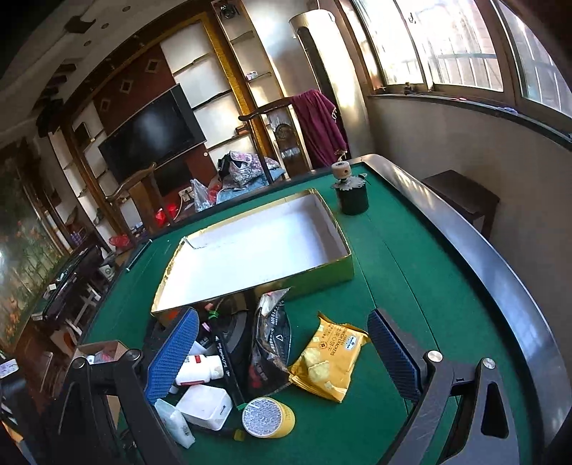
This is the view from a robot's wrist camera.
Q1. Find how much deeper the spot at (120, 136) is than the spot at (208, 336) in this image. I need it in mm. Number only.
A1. 1398

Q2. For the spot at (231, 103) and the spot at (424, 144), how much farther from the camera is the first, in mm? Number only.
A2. 688

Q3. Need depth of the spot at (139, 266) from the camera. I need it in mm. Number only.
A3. 568

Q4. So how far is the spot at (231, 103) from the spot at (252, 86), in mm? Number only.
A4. 268

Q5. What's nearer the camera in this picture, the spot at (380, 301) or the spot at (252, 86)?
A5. spot at (380, 301)

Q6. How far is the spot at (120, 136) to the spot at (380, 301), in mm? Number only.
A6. 2661

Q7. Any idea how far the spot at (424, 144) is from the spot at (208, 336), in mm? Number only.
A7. 1504

